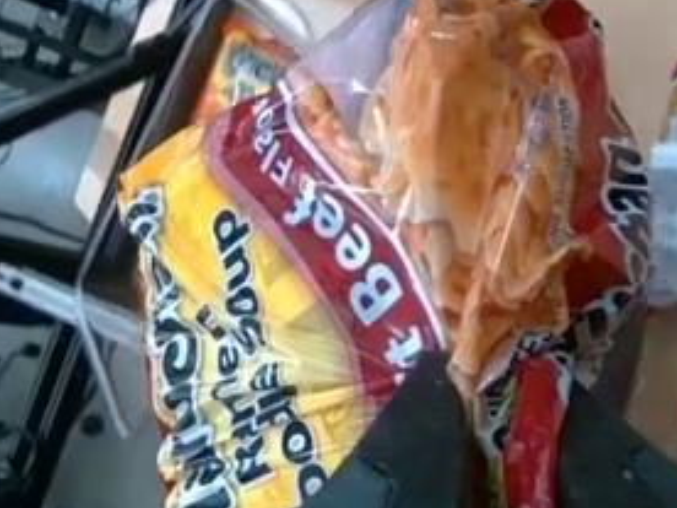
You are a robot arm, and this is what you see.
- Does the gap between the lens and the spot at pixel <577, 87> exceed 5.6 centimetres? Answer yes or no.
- yes
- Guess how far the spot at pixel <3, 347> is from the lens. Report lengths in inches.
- That's 132.0 inches.
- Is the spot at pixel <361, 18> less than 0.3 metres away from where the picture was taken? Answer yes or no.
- yes
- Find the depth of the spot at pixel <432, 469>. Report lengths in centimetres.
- Roughly 6.9 centimetres from the viewpoint.
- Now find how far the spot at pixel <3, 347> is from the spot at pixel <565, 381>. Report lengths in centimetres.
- 356.8 centimetres or so.
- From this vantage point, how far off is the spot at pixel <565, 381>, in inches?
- Roughly 3.5 inches.
